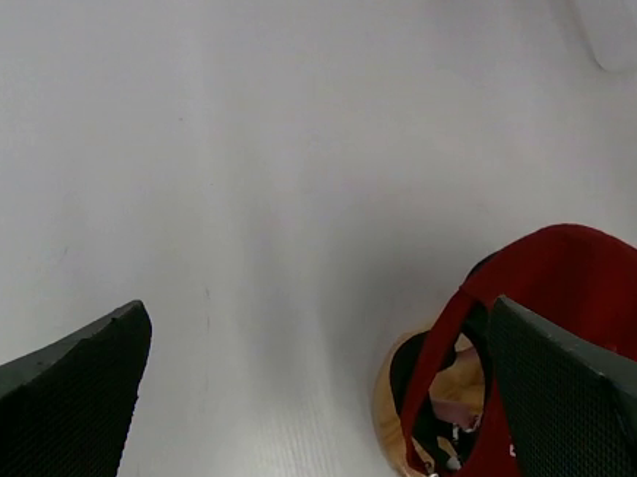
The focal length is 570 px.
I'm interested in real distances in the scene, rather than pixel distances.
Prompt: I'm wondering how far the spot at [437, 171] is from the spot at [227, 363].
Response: roughly 24.4 centimeters

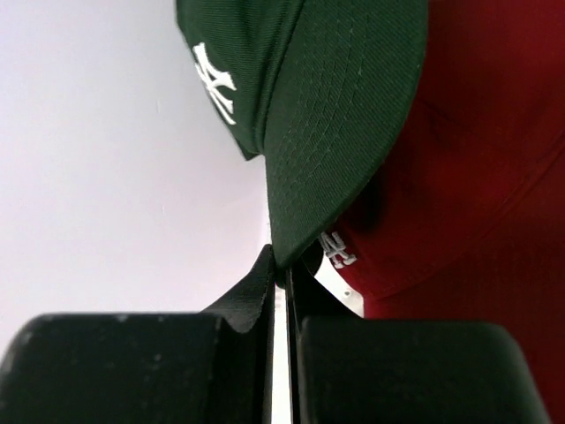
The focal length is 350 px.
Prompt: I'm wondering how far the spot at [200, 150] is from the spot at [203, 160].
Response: roughly 0.8 centimeters

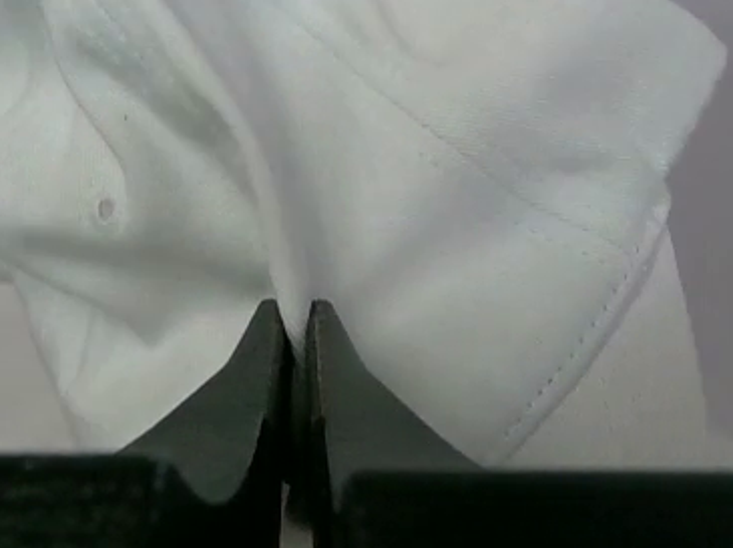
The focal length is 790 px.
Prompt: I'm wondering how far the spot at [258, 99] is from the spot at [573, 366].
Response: roughly 8.3 centimeters

